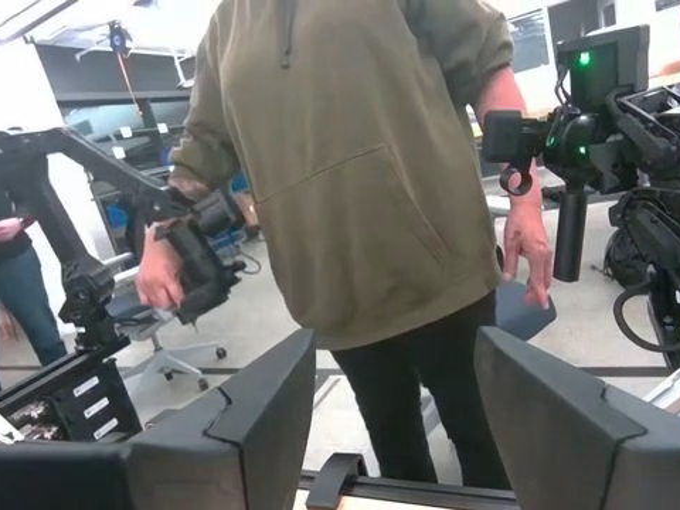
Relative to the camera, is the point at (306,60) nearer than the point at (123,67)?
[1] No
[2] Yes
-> [2]
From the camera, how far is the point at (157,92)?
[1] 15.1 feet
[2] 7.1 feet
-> [1]
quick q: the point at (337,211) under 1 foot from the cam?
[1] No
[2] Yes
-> [1]
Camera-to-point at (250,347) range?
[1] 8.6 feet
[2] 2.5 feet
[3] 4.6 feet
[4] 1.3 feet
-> [1]
